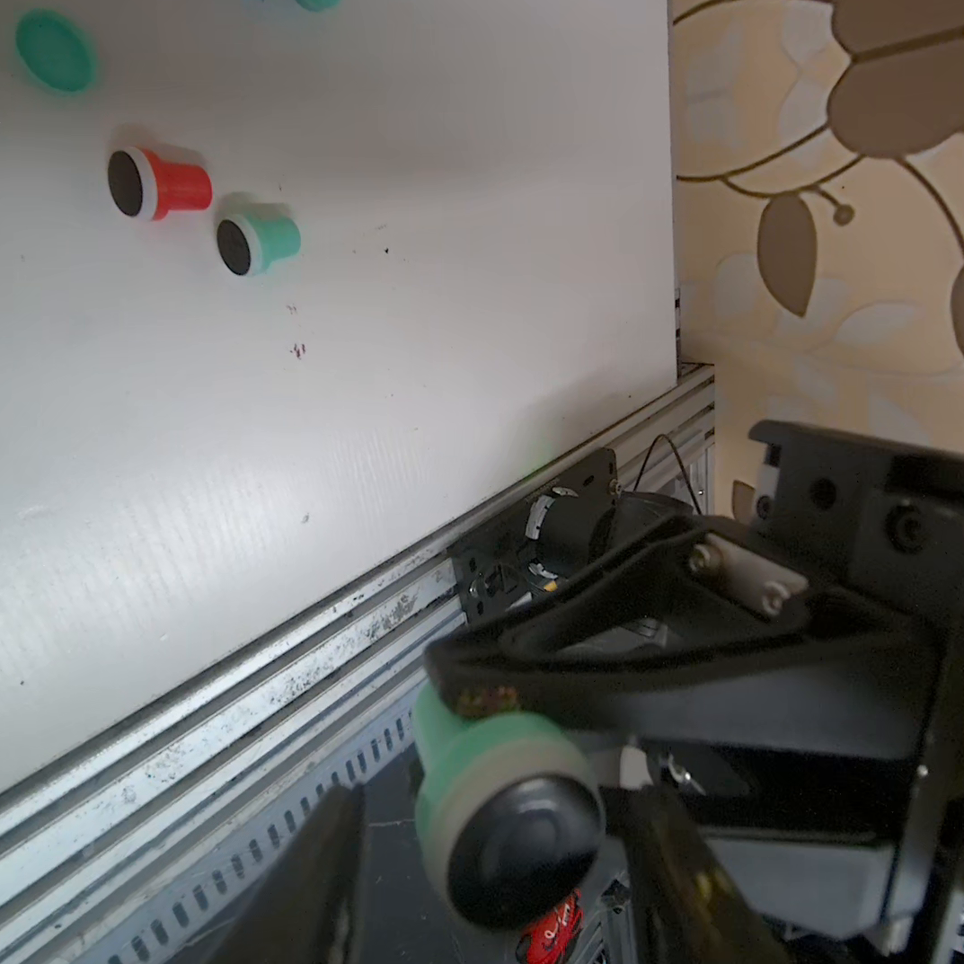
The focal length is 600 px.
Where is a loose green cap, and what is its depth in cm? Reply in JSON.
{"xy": [56, 49], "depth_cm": 22.9}
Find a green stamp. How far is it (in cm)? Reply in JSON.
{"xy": [503, 807], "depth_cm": 8.8}
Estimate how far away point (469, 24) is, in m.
0.365
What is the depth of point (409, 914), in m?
0.451
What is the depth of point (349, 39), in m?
0.315
